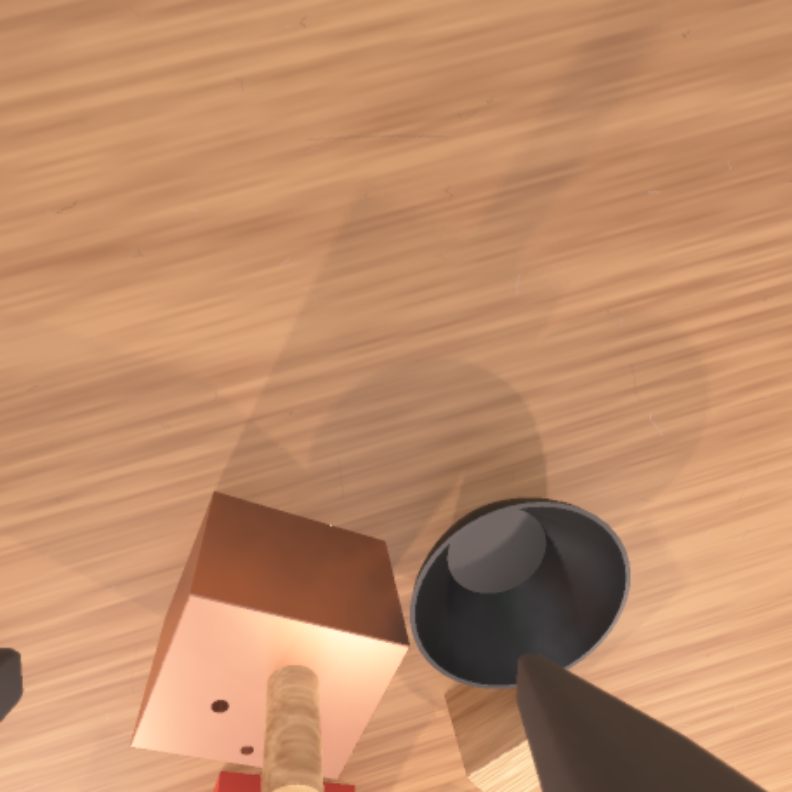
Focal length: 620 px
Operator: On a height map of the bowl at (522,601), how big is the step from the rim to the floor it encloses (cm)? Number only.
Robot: 4
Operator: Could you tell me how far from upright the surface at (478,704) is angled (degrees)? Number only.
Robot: 0
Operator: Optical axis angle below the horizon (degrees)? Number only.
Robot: 67
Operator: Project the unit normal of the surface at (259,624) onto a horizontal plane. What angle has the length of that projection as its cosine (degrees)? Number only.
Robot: 90
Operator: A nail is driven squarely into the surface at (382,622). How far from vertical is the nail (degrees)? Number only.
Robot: 90
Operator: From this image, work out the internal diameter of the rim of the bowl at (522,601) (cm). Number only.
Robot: 9
